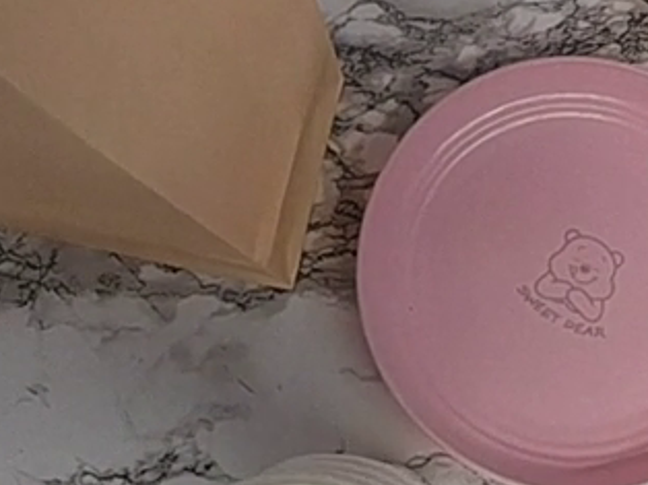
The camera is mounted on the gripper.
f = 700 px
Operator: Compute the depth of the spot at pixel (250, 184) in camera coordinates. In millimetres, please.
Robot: Approximately 253mm.
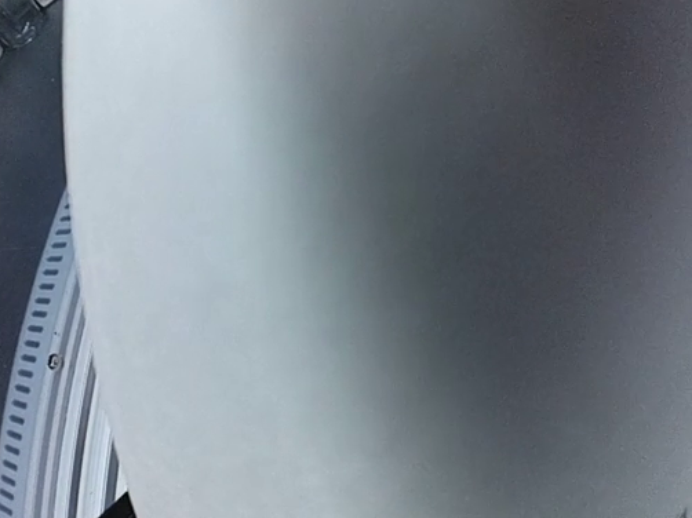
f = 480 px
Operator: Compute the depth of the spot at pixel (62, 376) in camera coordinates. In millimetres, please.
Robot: Approximately 258mm.
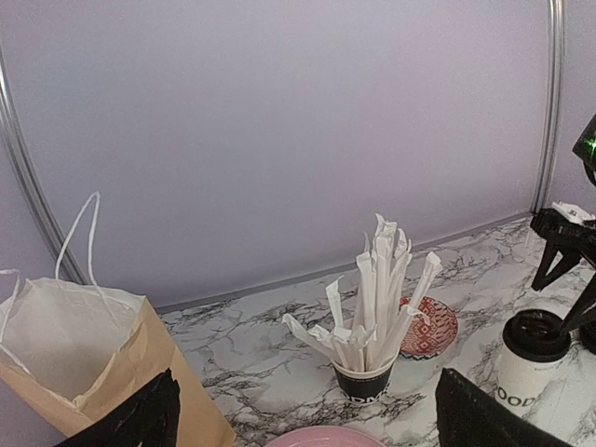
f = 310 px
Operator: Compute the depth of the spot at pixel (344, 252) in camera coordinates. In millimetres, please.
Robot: Approximately 672mm.
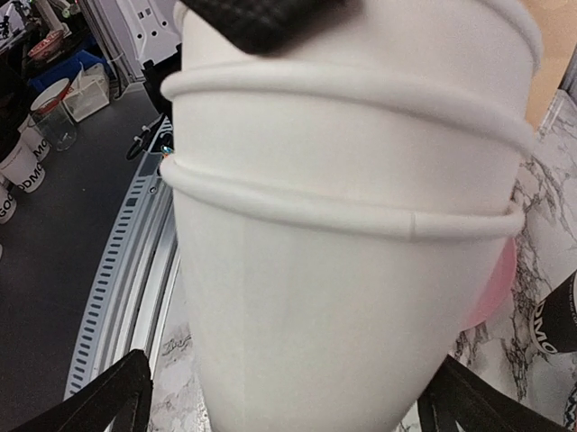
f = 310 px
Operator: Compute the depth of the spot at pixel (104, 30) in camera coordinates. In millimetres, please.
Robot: Approximately 506mm.
